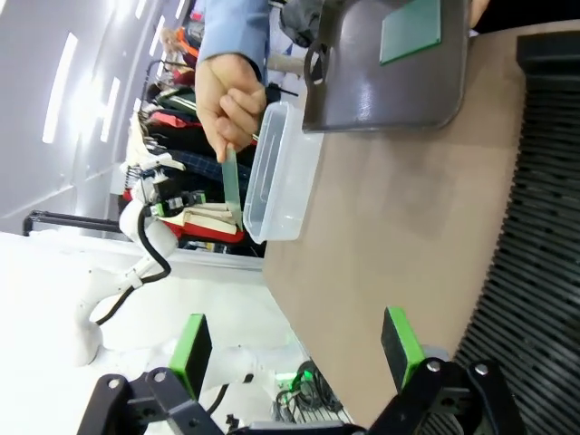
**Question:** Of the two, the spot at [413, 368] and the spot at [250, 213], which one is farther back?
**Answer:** The spot at [250, 213]

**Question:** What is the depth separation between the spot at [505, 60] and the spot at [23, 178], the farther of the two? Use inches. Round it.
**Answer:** Around 74 inches

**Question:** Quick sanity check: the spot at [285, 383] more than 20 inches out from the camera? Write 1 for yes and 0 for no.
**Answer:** 1

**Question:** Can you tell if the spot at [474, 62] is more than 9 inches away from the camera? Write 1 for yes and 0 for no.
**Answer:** 1

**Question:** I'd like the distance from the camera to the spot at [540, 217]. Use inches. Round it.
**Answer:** Around 9 inches

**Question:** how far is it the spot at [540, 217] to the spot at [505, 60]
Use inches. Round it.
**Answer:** Around 8 inches

